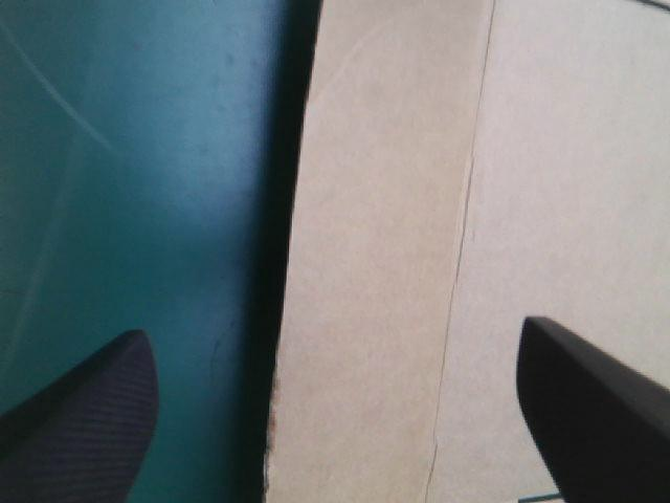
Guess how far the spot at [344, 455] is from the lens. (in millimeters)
240 mm
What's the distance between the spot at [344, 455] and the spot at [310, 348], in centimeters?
5.4 cm
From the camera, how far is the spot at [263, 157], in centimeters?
21.7 cm
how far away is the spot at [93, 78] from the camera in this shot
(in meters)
0.194 m
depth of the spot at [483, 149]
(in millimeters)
255 mm
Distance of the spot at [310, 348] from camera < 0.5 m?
Yes
